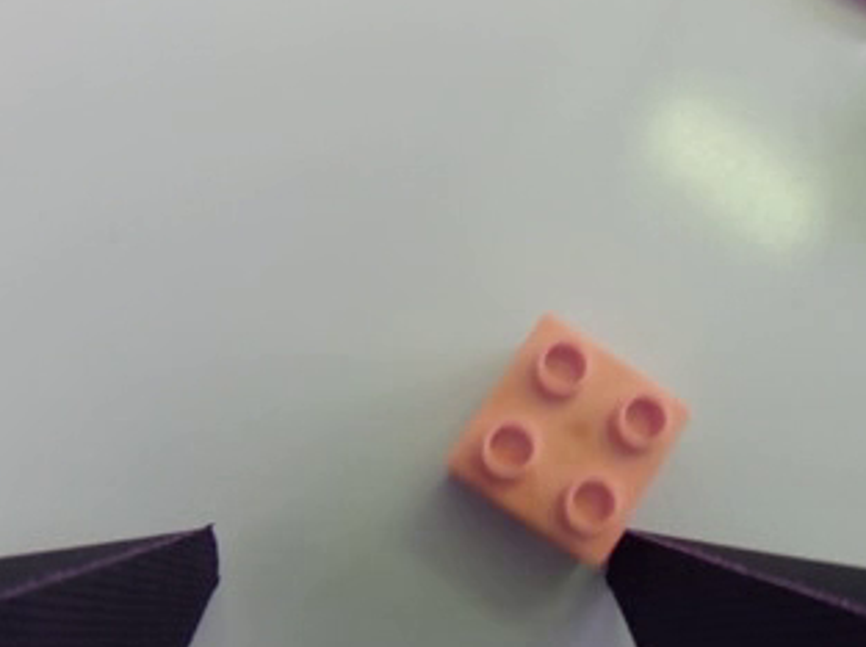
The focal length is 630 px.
camera depth of the small orange brick @ <568, 435> = 97 millimeters
required jaw opening for the small orange brick @ <568, 435> = 29 millimeters
